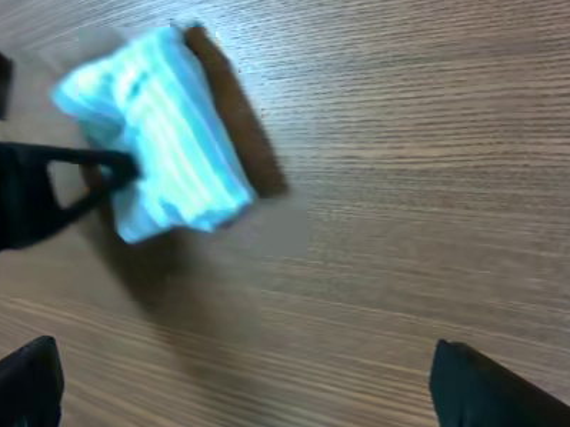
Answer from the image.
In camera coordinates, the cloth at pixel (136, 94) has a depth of 11.3in.
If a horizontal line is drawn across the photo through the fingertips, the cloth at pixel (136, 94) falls above it.
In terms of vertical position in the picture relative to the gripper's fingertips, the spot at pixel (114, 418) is further down.
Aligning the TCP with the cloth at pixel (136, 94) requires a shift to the left.
